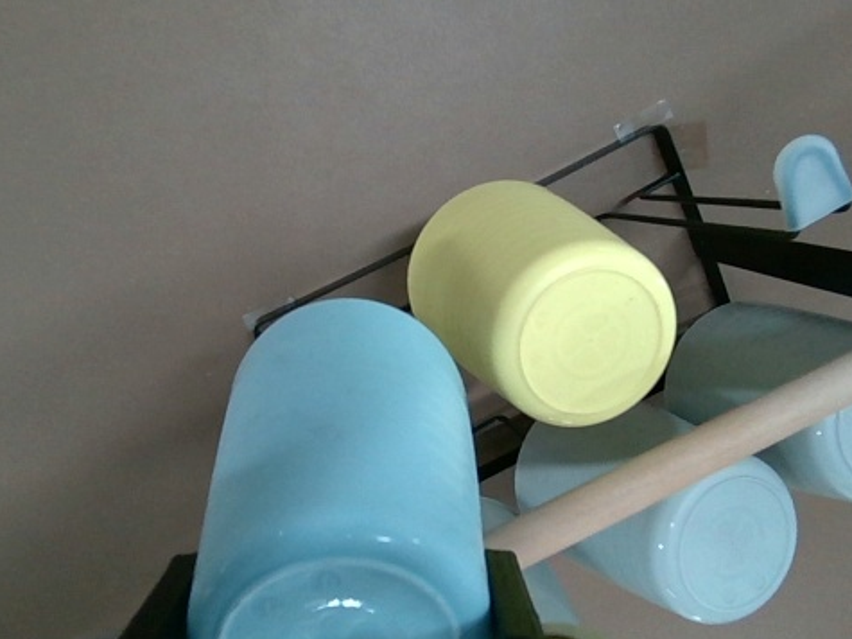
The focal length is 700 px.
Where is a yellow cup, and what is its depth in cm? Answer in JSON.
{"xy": [546, 304], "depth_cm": 19.7}
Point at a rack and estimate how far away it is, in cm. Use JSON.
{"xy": [687, 200], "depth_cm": 35.6}
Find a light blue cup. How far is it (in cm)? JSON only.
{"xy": [339, 530], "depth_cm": 12.2}
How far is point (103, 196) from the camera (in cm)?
32.9
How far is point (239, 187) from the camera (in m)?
0.34
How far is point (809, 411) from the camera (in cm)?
19.7
